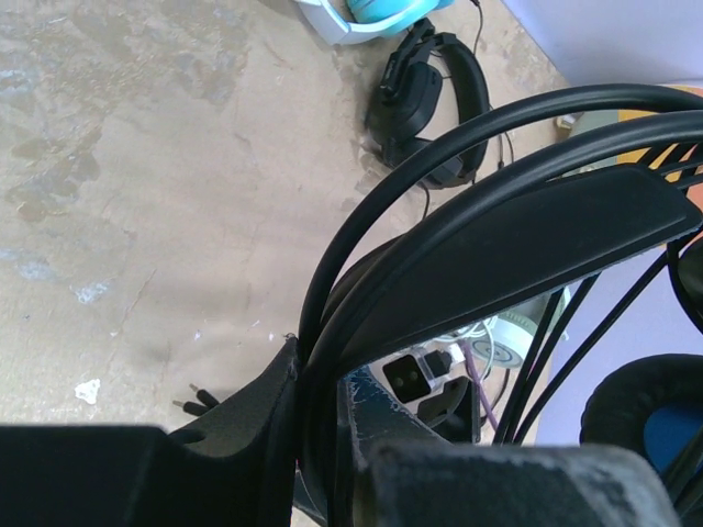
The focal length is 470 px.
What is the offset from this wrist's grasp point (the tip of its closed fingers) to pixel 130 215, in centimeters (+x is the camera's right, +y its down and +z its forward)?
(-14.9, -6.0, 18.6)

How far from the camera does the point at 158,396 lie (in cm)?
36.2

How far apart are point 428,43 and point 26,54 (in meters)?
0.34

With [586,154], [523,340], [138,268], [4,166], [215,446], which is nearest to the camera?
[215,446]

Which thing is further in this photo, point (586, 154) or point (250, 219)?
point (250, 219)

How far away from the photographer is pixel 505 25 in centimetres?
63.5

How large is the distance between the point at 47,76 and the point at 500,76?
21.34 inches

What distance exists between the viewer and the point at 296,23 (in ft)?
1.34

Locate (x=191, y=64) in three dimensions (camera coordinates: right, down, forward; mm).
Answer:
(-119, -149, 351)

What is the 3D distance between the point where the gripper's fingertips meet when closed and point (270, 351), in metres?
0.29

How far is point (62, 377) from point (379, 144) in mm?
331

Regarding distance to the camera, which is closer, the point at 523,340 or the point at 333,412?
the point at 333,412

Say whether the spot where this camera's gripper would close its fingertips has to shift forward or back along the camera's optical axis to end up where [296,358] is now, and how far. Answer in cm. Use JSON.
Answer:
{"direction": "back", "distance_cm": 2.4}

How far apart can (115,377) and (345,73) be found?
333 mm

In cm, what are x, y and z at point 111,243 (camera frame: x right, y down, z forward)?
(-16.7, -1.4, 32.6)

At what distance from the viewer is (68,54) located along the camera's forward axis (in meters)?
0.30

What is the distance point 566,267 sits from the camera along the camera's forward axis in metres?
0.10

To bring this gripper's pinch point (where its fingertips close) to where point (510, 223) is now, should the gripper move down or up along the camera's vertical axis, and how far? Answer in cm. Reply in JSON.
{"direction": "up", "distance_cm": 3.6}

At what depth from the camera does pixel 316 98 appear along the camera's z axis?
43.4 cm

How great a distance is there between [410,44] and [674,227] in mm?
406

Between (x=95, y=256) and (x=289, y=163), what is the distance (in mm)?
178

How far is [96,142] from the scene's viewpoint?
31.3cm

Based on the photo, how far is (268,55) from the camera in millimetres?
394

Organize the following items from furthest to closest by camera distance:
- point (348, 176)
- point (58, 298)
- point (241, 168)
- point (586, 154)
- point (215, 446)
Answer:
point (348, 176) → point (241, 168) → point (58, 298) → point (586, 154) → point (215, 446)

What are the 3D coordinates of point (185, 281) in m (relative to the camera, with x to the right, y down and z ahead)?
(-0.129, 0.014, 0.366)

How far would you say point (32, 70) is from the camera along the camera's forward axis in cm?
28.5

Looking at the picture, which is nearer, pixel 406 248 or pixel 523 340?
pixel 406 248
